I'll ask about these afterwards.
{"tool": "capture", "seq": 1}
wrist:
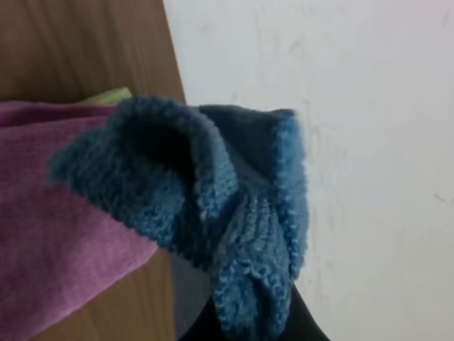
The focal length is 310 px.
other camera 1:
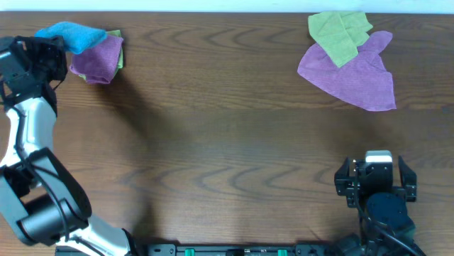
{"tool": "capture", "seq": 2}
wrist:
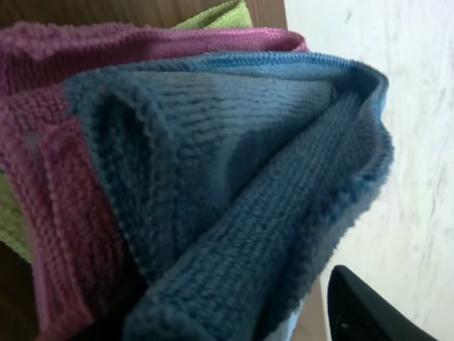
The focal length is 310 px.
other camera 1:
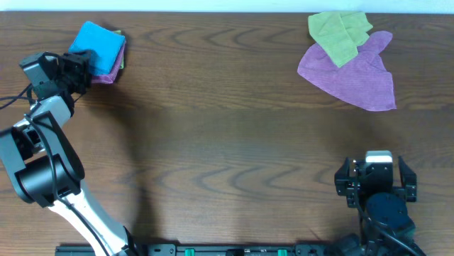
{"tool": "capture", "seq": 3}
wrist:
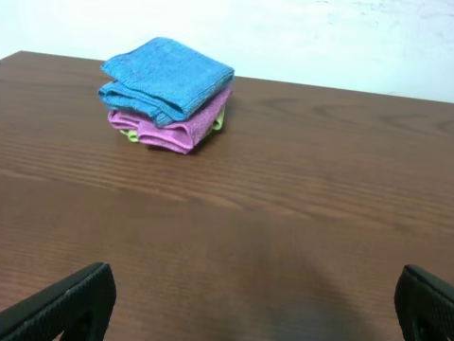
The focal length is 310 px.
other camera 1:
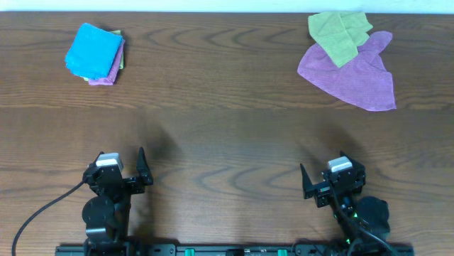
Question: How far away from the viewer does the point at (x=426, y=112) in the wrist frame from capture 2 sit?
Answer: 28.9 cm

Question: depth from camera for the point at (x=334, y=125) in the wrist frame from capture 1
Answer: 36.3 cm

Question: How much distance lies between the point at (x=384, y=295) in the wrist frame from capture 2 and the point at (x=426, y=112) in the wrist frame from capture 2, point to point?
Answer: 31.4 cm

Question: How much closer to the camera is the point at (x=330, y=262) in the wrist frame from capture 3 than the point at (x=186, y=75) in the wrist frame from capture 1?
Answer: 13.8 cm

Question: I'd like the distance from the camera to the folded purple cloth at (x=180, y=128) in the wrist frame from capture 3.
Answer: 36.5 cm

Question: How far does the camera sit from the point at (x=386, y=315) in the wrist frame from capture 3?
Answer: 23.9 cm

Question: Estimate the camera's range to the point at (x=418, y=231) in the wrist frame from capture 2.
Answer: 37.0 cm

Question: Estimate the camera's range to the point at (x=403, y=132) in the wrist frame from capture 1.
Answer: 33.4 cm

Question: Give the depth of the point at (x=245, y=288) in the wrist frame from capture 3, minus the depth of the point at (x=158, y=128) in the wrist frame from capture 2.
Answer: 18.3 cm

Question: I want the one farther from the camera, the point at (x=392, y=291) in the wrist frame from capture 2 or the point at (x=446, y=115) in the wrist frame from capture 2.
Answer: The point at (x=392, y=291) in the wrist frame from capture 2

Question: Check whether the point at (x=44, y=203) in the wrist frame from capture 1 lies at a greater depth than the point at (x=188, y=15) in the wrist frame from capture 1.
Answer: Nope

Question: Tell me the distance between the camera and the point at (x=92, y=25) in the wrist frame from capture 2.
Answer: 13.1 cm

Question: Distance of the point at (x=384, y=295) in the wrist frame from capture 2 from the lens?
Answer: 46.4 cm

